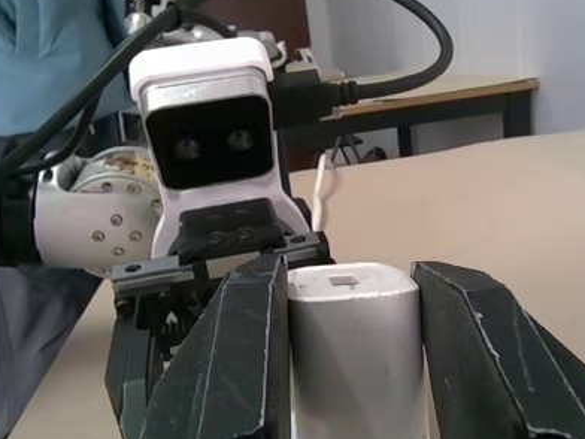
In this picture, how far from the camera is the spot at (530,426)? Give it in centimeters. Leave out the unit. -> 6.0
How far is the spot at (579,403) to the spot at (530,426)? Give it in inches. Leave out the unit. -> 0.3
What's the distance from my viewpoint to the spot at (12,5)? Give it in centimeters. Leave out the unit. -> 84.6
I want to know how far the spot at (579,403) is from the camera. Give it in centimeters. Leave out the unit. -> 6.2
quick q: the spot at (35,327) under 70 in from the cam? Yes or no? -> Yes.
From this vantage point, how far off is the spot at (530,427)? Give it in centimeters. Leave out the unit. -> 6.0
